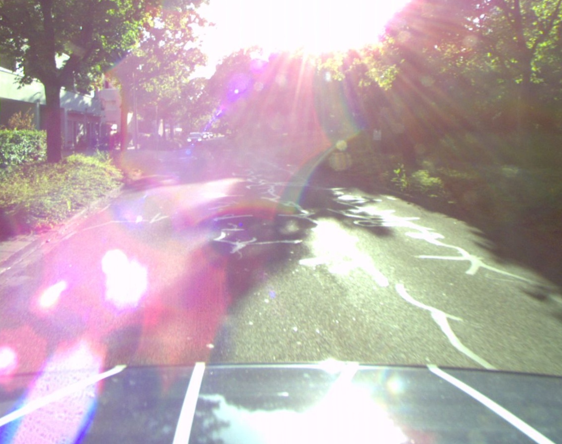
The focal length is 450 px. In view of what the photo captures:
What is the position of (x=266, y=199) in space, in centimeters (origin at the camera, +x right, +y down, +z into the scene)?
(-46, -59, 1151)

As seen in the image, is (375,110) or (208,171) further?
(375,110)

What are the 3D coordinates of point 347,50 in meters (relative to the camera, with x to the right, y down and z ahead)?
(6.87, -18.45, 48.38)

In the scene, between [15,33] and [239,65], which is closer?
[15,33]

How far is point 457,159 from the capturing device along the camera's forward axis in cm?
1959

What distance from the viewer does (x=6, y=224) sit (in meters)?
6.73

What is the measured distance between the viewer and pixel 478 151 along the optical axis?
21043 millimetres

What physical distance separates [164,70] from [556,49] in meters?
21.5

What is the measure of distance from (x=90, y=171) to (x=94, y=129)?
37.2m

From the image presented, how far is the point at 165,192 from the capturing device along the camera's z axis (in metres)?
12.6

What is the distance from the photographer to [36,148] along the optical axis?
1925 cm

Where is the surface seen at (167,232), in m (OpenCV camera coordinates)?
(-1.98, 0.19, 7.66)

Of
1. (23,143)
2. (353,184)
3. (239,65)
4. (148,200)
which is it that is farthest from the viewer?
(239,65)

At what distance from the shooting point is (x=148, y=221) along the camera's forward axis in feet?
28.3

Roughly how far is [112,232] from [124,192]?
5.57m

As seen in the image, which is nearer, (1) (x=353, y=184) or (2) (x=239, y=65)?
(1) (x=353, y=184)

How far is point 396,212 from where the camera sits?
10.3m

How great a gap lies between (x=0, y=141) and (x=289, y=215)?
12.9 metres

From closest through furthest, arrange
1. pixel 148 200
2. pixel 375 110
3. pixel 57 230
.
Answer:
1. pixel 57 230
2. pixel 148 200
3. pixel 375 110

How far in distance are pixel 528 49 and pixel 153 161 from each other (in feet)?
60.1

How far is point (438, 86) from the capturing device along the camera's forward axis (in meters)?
30.1

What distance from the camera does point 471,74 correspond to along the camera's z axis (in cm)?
2585

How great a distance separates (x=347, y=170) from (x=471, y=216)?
7.24 meters
